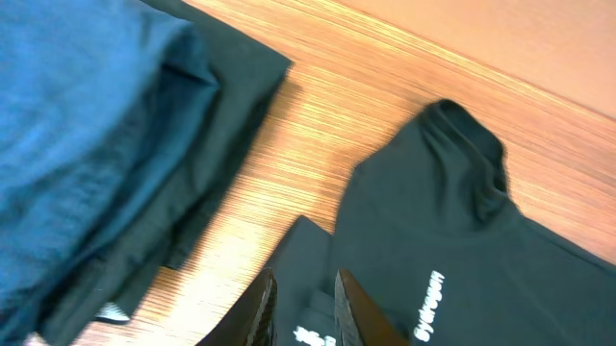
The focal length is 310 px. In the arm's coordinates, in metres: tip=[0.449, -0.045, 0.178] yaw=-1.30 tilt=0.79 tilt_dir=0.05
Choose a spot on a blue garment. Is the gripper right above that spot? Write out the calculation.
Blue garment: pixel (108, 82)
Where the gripper would land: (259, 276)
Error right in the picture ≈ -0.100 m
Error up in the picture ≈ 0.104 m
Picture right, in the arm's axes = (cos(yaw), sin(yaw)) = (cos(-1.30), sin(-1.30)) = (0.267, -0.964)
Picture up, in the arm's axes = (-sin(yaw), cos(yaw)) = (0.964, 0.267)
Move = error right * picture right + error up * picture up = -0.100 * (0.267, -0.964) + 0.104 * (0.964, 0.267) = (0.074, 0.124) m
Goal = tip + move = (0.449, -0.045) + (0.074, 0.124) = (0.523, 0.079) m
Distance to move = sqrt(0.074^2 + 0.124^2) = 0.144 m
Lined up (within 0.02 m)? 0.144 >= 0.02, so no
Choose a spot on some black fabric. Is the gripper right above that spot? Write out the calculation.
Black fabric: pixel (114, 278)
Where the gripper would land: (259, 276)
Error right in the picture ≈ -0.097 m
Error up in the picture ≈ -0.002 m
Picture right, in the arm's axes = (cos(yaw), sin(yaw)) = (cos(-1.30), sin(-1.30)) = (0.267, -0.964)
Picture up, in the arm's axes = (-sin(yaw), cos(yaw)) = (0.964, 0.267)
Move = error right * picture right + error up * picture up = -0.097 * (0.267, -0.964) + (-0.002) * (0.964, 0.267) = (-0.028, 0.093) m
Goal = tip + move = (0.449, -0.045) + (-0.028, 0.093) = (0.421, 0.048) m
Distance to move = sqrt((-0.028)^2 + 0.093^2) = 0.097 m
Lined up (within 0.02 m)? 0.097 >= 0.02, so no
